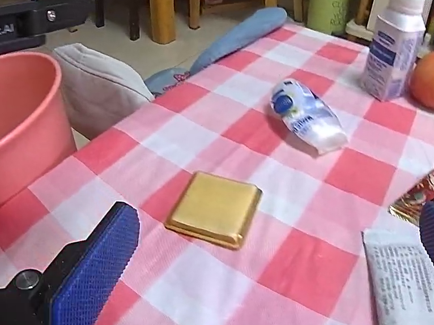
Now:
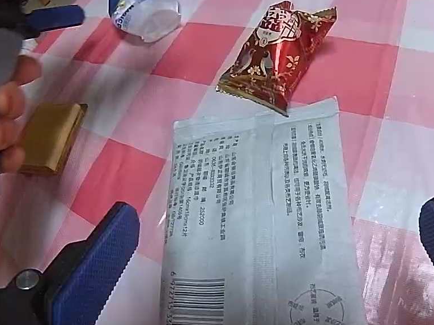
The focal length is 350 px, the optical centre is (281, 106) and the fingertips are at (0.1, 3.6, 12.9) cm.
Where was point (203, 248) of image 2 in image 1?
[418, 317]
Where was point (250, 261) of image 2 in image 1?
out of view
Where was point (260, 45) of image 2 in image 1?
out of view
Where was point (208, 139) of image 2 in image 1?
[396, 246]
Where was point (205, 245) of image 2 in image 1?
[419, 315]
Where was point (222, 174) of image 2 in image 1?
[417, 271]
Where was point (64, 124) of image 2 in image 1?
[243, 201]
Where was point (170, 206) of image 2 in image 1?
[384, 290]
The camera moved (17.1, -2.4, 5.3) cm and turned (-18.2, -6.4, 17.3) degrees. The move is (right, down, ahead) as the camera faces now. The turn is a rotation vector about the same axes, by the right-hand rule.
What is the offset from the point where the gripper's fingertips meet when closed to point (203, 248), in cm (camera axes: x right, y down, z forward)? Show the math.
In image 1: (418, 317)
Lens distortion: too large to triangulate
Depth: about 14.4 cm
Right of the camera: about -3.5 cm
Down from the camera: about 6.3 cm
Offset = (right, down, depth) - fingertips = (-3.5, 6.3, 14.4) - (0.1, 3.6, 12.9) = (-3.6, 2.7, 1.5) cm
If I closed now, would that point be between the fingertips? no
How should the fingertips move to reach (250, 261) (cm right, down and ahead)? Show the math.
In image 1: out of view, so can't triangulate
Depth: about 13.5 cm
Right of the camera: about -1.3 cm
Down from the camera: about 6.4 cm
Offset = (right, down, depth) - fingertips = (-1.3, 6.4, 13.5) - (0.1, 3.6, 12.9) = (-1.4, 2.8, 0.6) cm
If I closed now, would that point be between the fingertips? no
